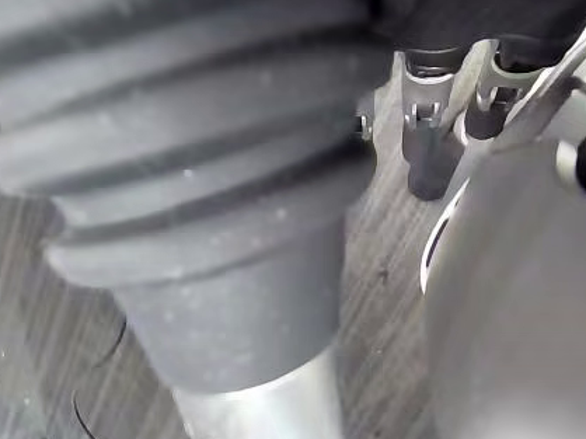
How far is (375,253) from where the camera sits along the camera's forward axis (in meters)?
0.646

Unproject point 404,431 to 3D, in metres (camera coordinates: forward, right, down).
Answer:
(0.710, 0.191, 0.361)

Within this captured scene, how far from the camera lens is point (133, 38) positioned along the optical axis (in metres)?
0.071

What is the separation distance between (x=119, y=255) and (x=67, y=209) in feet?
0.048

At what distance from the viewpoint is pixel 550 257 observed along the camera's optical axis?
0.140 meters

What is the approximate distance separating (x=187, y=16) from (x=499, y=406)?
0.137 m

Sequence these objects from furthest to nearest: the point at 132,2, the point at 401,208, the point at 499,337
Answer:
the point at 401,208 → the point at 499,337 → the point at 132,2

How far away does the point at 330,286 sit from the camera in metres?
0.101

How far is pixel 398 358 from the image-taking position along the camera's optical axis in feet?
2.227

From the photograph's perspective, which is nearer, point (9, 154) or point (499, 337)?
point (9, 154)

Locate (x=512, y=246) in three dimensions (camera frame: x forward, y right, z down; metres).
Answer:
(0.160, 0.085, 0.010)

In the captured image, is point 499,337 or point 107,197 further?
point 499,337

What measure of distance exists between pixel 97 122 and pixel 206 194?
0.87 inches

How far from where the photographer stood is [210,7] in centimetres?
7.1

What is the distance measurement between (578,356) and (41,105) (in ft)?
0.471

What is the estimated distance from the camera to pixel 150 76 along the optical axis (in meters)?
0.073

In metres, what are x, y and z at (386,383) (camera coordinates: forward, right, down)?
(0.697, 0.156, 0.274)

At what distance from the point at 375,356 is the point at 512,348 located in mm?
588

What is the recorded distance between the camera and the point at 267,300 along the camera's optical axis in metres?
0.091

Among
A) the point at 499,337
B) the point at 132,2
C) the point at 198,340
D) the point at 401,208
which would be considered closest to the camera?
the point at 132,2

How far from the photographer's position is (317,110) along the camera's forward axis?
82 mm

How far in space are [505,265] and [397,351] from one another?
0.563 m

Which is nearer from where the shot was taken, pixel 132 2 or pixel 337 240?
pixel 132 2
